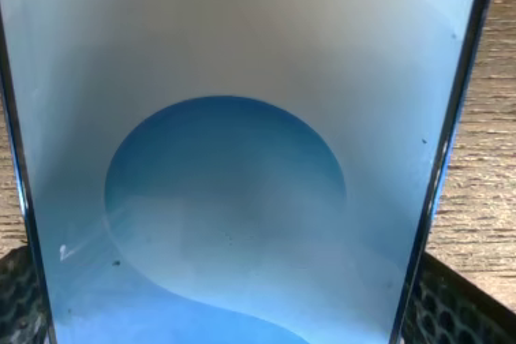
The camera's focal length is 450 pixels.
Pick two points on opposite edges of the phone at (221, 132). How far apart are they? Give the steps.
Actual size ~ 7.1 cm
Opposite edges: (10, 132), (453, 132)
Apparent size = 453 - 10 = 443 px
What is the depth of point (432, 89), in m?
0.068
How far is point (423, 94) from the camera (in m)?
0.069
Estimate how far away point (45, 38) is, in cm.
6.5
